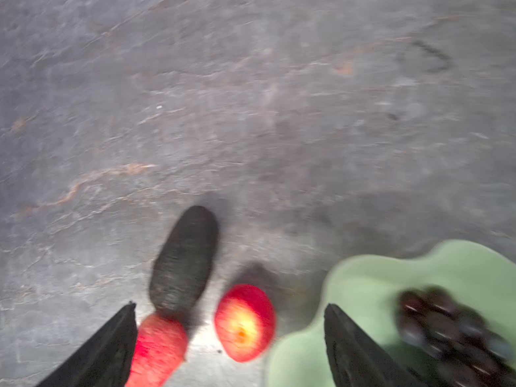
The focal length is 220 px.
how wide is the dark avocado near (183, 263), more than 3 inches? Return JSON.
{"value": false}
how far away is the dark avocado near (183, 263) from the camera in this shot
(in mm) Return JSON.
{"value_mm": 181}
